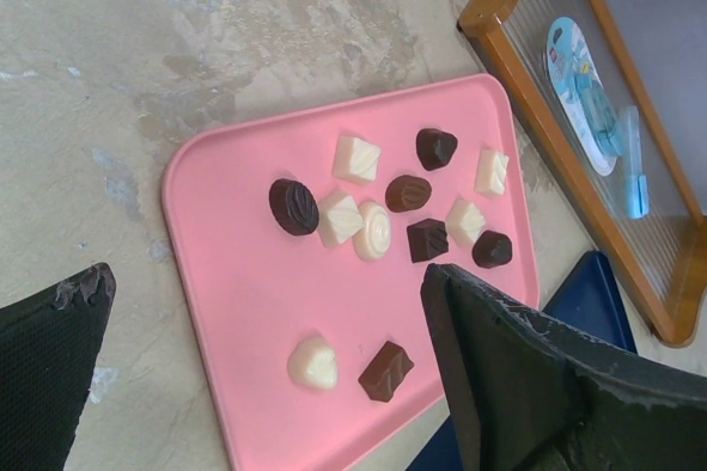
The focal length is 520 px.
quick check: the chocolate @ column 391, row 364 left or right of the tool tip
Answer:
right
Range to the pink tray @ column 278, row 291 in inches? Roughly is fine. Leave out the unit.
Answer:
12
If the end effector travels 3.4 in straight along where it's pointed, does it stop short of the chocolate @ column 391, row 364? (yes/no)
Answer:
no
